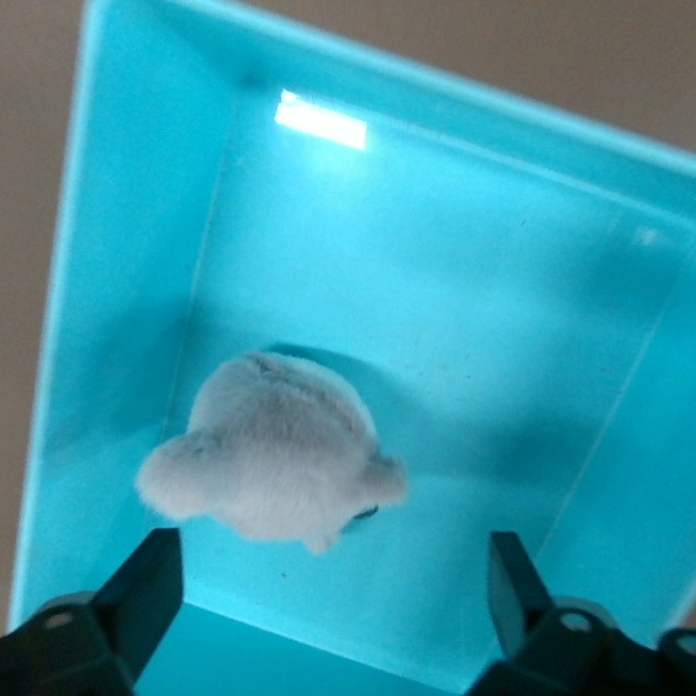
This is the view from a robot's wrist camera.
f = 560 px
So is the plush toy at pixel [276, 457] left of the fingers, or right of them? left
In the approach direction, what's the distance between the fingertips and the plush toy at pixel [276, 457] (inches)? 2 inches
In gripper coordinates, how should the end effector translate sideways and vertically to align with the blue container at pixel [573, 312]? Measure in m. 0.11 meters right / 0.07 meters up
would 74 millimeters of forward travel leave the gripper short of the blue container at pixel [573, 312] yes
